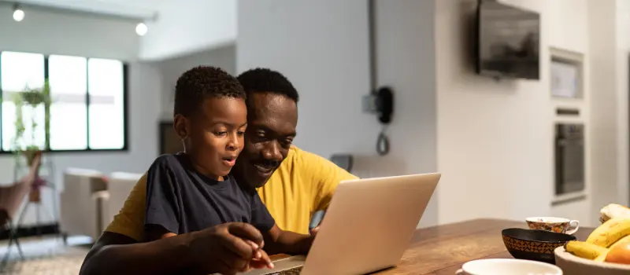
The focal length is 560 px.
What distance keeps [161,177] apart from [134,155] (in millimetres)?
7349

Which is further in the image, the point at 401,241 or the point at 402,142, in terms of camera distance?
the point at 402,142

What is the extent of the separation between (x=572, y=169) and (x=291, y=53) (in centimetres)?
240

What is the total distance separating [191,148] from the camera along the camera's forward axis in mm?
1073

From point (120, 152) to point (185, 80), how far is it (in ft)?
23.7

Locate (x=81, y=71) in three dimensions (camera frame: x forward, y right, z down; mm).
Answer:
(7465, -3112, -887)

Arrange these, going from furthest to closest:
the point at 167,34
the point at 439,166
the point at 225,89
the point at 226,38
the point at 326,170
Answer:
1. the point at 167,34
2. the point at 226,38
3. the point at 439,166
4. the point at 326,170
5. the point at 225,89

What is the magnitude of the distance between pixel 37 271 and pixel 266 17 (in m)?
2.89

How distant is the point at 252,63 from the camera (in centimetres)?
419

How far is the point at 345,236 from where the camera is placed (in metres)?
1.01

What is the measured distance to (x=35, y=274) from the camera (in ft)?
15.0

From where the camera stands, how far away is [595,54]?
466 cm

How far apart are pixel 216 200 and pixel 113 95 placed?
726 cm

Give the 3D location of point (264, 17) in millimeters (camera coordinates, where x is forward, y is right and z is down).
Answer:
(4055, -368, -869)

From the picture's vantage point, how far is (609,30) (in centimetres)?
457

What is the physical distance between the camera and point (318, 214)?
319 centimetres

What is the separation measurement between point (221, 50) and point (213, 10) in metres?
1.21

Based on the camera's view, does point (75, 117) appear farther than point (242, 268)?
Yes

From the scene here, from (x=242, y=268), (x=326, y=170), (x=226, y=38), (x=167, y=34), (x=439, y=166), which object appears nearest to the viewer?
(x=242, y=268)

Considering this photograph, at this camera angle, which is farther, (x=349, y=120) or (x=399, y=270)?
(x=349, y=120)

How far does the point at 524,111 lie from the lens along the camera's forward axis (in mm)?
3869

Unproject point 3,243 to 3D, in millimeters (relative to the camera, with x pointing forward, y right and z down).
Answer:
(6207, -3451, 1182)

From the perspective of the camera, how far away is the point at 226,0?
5977mm
